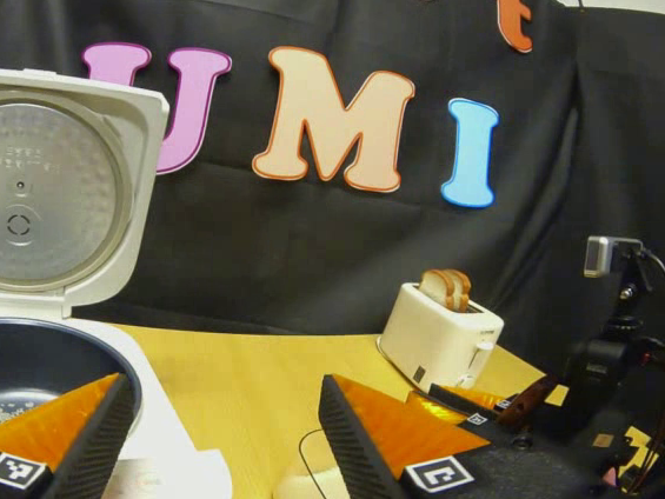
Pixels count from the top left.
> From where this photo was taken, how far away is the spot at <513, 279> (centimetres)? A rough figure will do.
From the viewpoint of this photo, the spot at <513, 279> is 95 cm away.
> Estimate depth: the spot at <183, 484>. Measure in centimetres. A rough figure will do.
In camera coordinates, the spot at <183, 484> has a depth of 14 cm.
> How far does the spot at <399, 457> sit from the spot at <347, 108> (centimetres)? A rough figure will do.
The vector from the spot at <347, 108> to the spot at <399, 457> has a length of 72 cm.
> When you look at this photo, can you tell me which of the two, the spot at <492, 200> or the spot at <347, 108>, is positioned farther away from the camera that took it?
Of the spot at <492, 200> and the spot at <347, 108>, the one farther from the camera is the spot at <492, 200>.
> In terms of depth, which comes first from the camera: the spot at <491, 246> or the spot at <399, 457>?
The spot at <491, 246> and the spot at <399, 457> differ in depth, and the closer of them is the spot at <399, 457>.
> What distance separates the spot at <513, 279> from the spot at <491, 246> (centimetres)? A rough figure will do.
The 3D distance between the spot at <513, 279> and the spot at <491, 246> comes to 14 cm.
